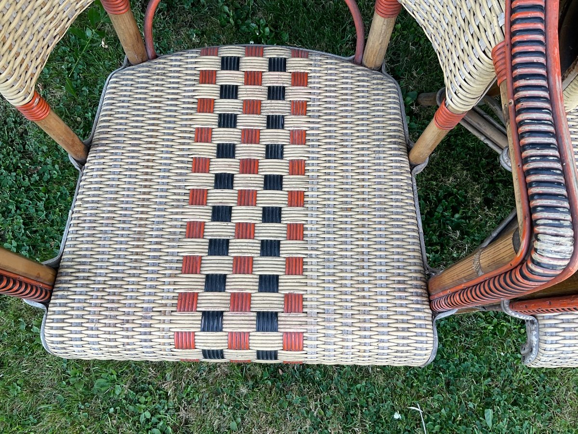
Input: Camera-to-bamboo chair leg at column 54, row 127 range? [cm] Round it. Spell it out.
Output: Eighty-two centimetres
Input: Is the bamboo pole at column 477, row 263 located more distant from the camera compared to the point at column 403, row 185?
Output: No
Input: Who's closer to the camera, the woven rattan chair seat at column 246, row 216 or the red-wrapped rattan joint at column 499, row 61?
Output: The red-wrapped rattan joint
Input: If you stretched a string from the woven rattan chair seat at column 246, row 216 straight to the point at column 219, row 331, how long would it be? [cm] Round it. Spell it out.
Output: Sixteen centimetres
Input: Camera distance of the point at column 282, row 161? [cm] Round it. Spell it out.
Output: Eighty-seven centimetres
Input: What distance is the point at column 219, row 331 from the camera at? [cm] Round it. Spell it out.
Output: Eighty-one centimetres
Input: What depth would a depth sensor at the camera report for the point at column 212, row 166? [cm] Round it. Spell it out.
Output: Eighty-seven centimetres
